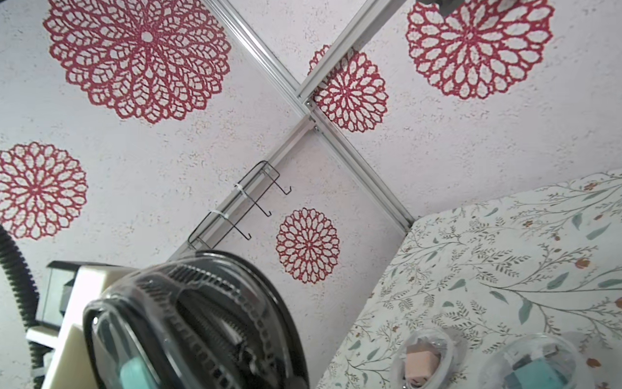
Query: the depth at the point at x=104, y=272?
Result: approx. 0.132 m
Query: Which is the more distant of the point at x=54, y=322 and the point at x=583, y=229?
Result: the point at x=583, y=229
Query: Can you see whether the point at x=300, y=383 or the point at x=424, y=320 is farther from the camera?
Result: the point at x=424, y=320
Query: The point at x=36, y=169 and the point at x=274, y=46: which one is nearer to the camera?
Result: the point at x=36, y=169
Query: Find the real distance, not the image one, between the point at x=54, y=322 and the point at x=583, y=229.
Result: approx. 0.607 m
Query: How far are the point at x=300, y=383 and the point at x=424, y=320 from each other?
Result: approx. 0.549 m
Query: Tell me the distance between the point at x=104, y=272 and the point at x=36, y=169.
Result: approx. 0.612 m
